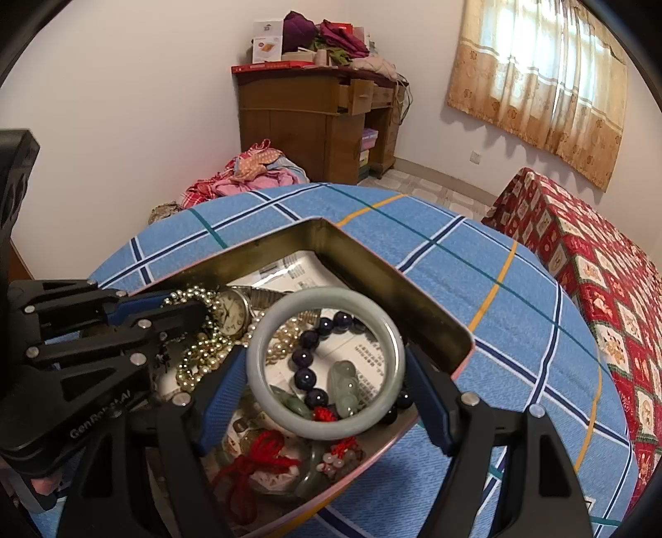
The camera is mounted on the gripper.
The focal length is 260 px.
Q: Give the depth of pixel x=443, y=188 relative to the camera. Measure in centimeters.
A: That's 182.7 centimeters.
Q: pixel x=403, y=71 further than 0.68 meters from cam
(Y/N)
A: Y.
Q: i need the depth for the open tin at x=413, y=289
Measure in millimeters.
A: Looks like 144 millimeters.
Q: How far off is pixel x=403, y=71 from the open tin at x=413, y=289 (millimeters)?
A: roughly 2102 millimeters
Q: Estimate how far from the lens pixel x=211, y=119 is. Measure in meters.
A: Close to 0.946 meters.
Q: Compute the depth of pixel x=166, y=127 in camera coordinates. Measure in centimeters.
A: Somewhere near 77.1 centimeters.
